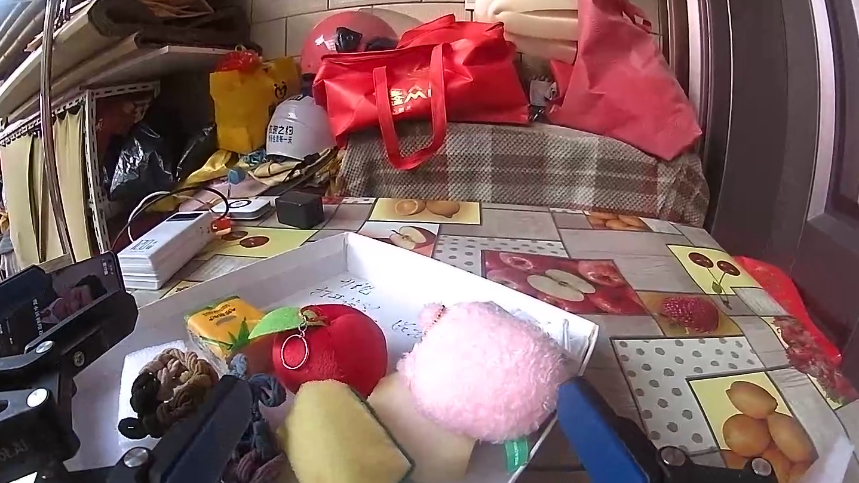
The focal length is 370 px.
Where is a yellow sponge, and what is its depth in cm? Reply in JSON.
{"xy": [347, 463], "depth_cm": 13.0}
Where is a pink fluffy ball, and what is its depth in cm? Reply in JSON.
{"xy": [486, 372], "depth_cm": 14.5}
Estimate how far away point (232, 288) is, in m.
0.281
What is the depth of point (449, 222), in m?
0.496
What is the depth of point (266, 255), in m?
0.417
